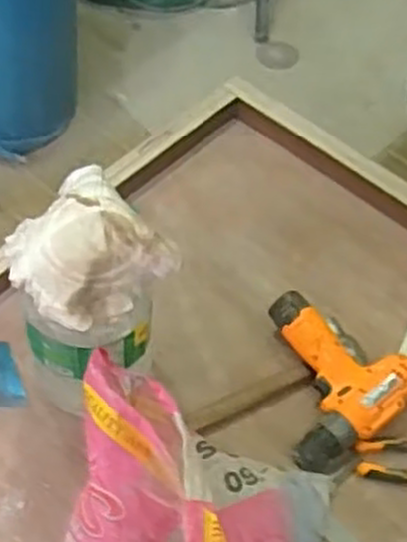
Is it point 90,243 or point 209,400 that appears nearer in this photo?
point 90,243

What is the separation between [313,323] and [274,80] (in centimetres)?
92.3

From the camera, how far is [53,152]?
162.6 cm

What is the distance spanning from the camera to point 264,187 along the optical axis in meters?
1.176

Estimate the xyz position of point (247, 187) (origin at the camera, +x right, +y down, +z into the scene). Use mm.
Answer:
(61, -119, 1177)

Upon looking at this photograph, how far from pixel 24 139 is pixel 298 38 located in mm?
665

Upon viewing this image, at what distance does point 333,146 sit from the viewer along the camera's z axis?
1.183m

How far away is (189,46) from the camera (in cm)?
184.2

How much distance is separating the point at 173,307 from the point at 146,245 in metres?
0.320

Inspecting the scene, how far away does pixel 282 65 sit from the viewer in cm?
180.4

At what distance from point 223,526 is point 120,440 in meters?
0.134

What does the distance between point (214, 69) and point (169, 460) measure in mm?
1226

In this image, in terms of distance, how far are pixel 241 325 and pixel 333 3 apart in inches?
42.78

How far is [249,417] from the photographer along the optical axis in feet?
3.232

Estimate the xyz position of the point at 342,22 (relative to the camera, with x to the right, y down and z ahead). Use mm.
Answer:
(301, -548, 1863)

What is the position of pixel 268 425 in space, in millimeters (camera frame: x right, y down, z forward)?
(79, 192, 976)

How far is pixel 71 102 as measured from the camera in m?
1.649

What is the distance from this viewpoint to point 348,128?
5.682 feet

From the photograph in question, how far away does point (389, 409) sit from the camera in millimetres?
952
